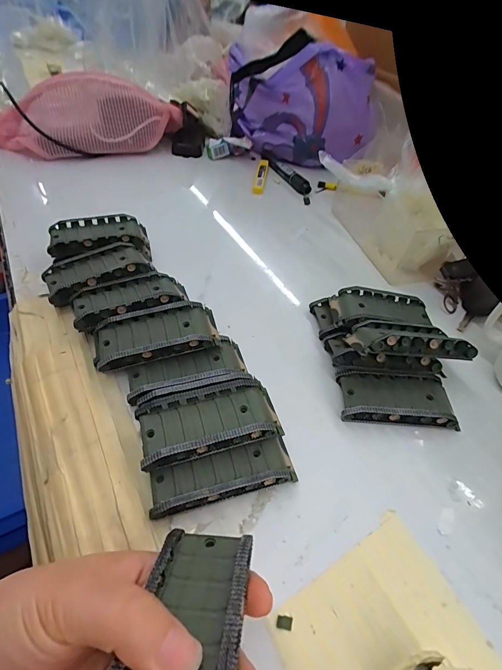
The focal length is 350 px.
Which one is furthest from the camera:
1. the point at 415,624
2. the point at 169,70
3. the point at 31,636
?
the point at 169,70

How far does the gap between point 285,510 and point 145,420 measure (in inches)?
4.43

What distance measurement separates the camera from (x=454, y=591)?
213 mm

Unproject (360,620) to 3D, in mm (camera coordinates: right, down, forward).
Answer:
(62, 161, 199)

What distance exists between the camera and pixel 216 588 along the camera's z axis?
0.16 m

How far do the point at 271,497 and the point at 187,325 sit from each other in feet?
0.49

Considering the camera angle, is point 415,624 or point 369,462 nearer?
point 415,624

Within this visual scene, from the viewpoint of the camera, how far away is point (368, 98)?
0.56 meters

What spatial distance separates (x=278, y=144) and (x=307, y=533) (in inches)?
22.69

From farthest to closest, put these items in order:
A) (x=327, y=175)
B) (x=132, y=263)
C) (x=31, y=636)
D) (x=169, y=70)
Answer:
(x=169, y=70) → (x=327, y=175) → (x=132, y=263) → (x=31, y=636)

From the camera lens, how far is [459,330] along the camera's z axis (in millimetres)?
372

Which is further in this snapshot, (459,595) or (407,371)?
(407,371)

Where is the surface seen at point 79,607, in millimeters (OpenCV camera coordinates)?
(-64, 102, 132)

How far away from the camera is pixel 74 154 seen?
548 mm

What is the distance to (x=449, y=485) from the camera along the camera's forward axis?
10.08 inches

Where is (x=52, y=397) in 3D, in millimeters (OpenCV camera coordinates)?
(-150, 47, 267)

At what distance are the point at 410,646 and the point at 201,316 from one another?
0.26 metres

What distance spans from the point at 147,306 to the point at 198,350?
60 millimetres

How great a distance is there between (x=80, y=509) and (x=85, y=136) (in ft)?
1.80

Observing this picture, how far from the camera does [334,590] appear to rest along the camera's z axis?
20.8cm

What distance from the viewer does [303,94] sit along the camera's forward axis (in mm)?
525

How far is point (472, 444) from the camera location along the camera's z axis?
282 millimetres

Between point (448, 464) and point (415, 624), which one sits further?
point (448, 464)
